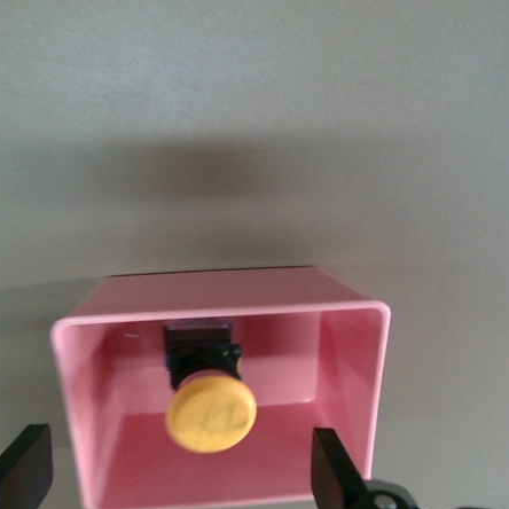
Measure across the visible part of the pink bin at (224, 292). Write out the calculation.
Real size ≈ 14.3 cm
Edge pixels: (63, 399), (381, 375)
Size in pixels = √((381 − 63)² + (399 − 375)²) = 319 px
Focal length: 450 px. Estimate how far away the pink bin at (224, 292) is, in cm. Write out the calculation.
Depth = focal length × real size / size in pixels = 450 × 14.3 / 319 = 20.2 cm
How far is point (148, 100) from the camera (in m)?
0.22
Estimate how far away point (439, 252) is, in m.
0.26
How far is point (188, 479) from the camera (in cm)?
23.8
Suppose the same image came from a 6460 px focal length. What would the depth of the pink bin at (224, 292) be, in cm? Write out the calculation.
Depth = focal length × real size / size in pixels = 6460 × 14.3 / 319 = 289.6 cm
